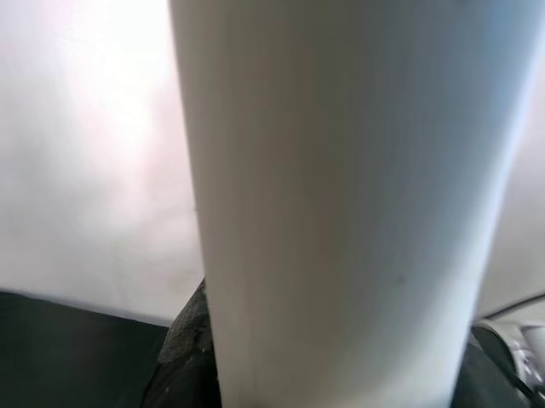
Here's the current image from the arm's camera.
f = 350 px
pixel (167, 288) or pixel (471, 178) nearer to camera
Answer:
Pixel (471, 178) is closer to the camera.
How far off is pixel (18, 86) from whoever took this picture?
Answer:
34.6 centimeters.
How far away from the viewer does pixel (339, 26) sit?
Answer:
I'd estimate 6.9 centimeters.
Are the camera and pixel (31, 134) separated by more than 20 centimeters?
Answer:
Yes.
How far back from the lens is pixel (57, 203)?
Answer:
Maybe 40.0 centimeters.
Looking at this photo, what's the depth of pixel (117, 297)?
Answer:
Somewhere near 45.3 centimeters.
